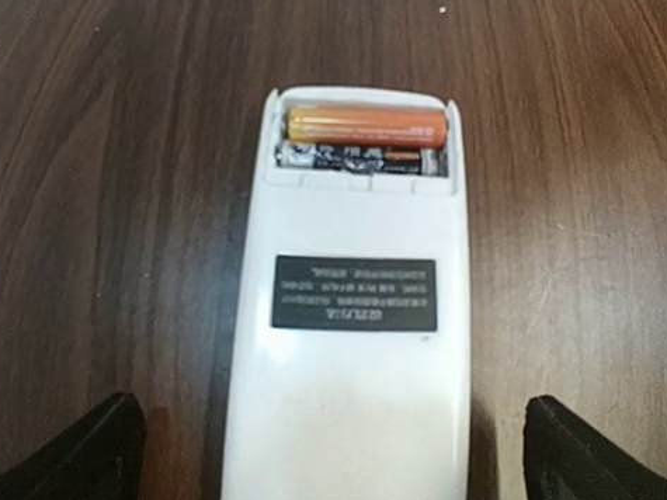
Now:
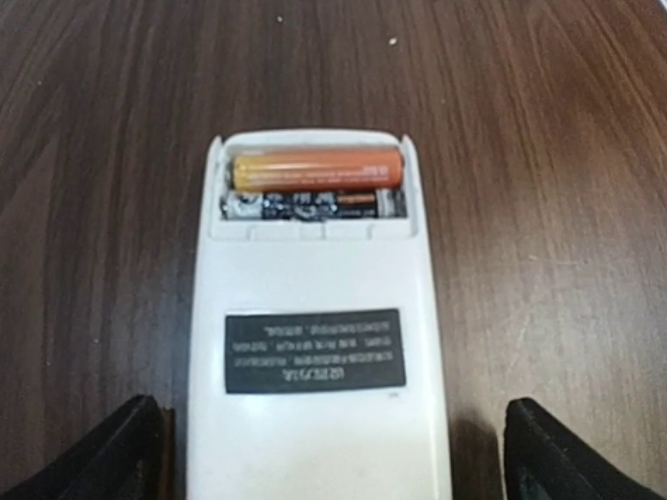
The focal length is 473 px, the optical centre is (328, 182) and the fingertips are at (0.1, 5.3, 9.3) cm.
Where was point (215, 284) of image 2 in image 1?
[267, 225]
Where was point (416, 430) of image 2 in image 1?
[443, 373]
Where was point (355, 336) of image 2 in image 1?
[394, 282]
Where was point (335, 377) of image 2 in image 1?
[374, 318]
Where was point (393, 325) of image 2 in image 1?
[430, 274]
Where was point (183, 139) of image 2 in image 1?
[238, 90]
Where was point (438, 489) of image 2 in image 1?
[458, 426]
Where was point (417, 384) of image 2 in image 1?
[447, 330]
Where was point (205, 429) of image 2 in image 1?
[250, 358]
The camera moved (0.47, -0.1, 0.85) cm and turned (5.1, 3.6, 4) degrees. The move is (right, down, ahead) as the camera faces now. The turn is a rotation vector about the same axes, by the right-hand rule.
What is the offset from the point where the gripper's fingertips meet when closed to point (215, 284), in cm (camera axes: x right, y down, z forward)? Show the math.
Match in image 1: (267, 225)
Lens distortion: too large to triangulate
Depth by eye ≈ 9.9 cm
Right of the camera = (x - centre x) · depth / focal length = (215 - 328) · 9.9 / 473 = -2.4 cm
Down from the camera = (y - centre y) · depth / focal length = (284 - 182) · 9.9 / 473 = 2.1 cm
Offset = (right, down, depth) - fingertips = (-2.4, 2.1, 9.9) - (0.1, 5.3, 9.3) = (-2.5, -3.2, 0.6) cm
Between the fingers? no
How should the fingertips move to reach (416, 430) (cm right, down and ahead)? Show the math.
Match in image 1: (443, 373)
Lens distortion: too large to triangulate
Depth by eye ≈ 8.4 cm
Right of the camera ≈ 1.8 cm
Down from the camera ≈ 5.0 cm
Offset = (right, down, depth) - fingertips = (1.8, 5.0, 8.4) - (0.1, 5.3, 9.3) = (1.7, -0.3, -0.9) cm
Between the fingers? yes
